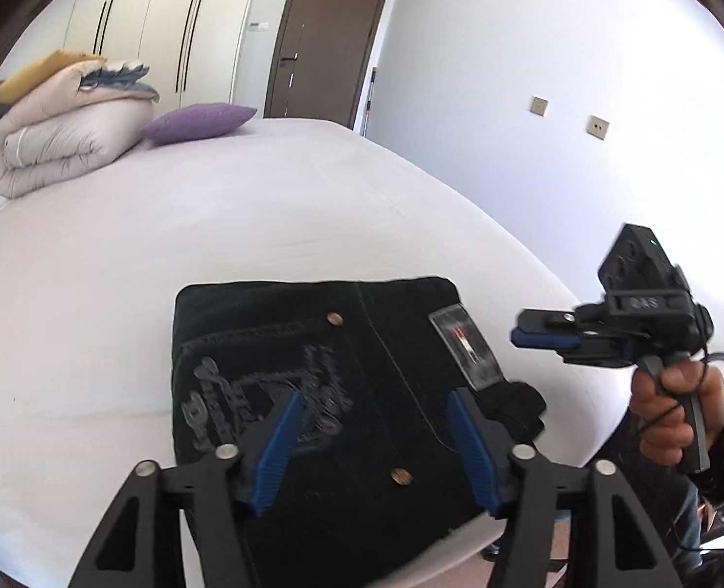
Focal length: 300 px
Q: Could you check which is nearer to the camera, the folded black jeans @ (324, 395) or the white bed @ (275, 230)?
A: The folded black jeans.
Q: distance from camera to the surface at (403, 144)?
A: 214.6cm.
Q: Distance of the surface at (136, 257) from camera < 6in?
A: No.
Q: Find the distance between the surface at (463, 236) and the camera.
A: 44.2cm.
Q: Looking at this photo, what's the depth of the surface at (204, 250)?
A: 32.4cm.
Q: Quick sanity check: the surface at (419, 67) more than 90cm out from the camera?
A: Yes.
